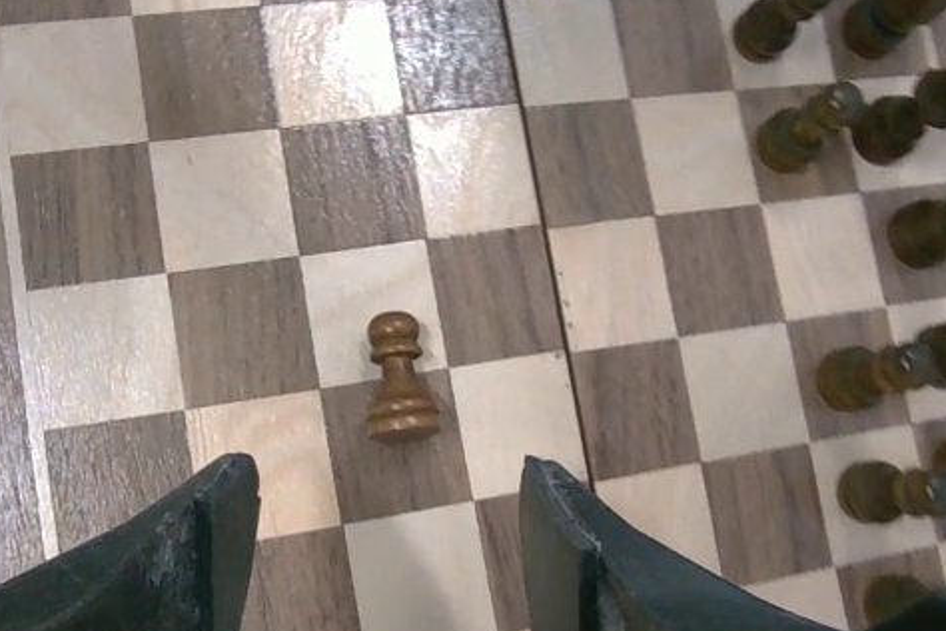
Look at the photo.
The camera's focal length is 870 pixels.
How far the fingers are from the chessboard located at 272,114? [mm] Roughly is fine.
98
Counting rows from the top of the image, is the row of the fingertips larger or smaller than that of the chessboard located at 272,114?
larger
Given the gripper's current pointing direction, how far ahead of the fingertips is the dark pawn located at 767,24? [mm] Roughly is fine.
123
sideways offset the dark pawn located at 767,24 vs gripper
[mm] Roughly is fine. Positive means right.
92
